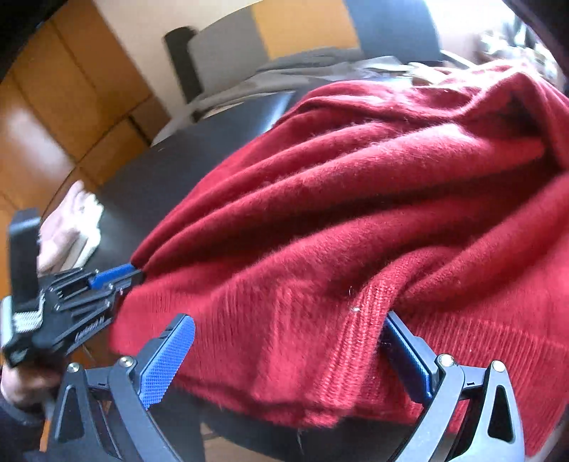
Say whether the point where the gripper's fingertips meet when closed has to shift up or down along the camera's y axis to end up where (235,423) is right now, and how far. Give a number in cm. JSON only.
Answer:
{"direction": "down", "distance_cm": 12.2}

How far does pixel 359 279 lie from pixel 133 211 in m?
0.524

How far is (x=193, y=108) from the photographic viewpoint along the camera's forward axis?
0.843 meters

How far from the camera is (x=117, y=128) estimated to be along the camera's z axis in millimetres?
823

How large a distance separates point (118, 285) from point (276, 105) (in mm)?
498

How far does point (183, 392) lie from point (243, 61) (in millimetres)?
1188

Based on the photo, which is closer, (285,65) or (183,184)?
(183,184)

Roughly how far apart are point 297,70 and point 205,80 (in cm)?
50.3

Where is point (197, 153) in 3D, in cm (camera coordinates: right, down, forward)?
(-19.8, -21.7, 44.6)

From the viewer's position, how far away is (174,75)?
92.3 cm

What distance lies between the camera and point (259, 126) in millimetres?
408

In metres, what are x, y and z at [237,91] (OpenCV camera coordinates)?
(-0.200, -0.679, 0.762)

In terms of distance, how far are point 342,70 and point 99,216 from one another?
1.034 m

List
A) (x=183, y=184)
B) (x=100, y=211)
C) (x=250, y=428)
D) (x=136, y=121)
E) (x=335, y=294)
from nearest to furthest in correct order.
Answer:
(x=335, y=294), (x=250, y=428), (x=183, y=184), (x=100, y=211), (x=136, y=121)

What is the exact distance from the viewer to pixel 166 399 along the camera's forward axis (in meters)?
0.176

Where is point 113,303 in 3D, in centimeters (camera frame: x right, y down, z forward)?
(-21.3, 7.1, 20.8)

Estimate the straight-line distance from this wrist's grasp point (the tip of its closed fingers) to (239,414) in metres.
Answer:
0.121

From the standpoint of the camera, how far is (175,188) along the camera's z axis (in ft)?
1.290

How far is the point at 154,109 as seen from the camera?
41.41 inches

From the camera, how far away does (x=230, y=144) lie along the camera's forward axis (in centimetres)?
40.7

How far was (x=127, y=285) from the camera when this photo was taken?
0.220m

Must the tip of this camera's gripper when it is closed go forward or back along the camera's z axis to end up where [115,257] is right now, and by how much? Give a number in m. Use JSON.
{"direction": "forward", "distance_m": 0.234}

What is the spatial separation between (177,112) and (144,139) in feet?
1.170

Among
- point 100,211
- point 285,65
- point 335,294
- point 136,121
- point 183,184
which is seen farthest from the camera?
point 136,121

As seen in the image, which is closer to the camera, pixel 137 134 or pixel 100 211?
pixel 100 211

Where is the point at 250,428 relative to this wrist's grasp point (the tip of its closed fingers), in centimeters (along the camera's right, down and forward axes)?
(-2.9, 12.1, 1.1)

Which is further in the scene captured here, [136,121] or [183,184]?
[136,121]
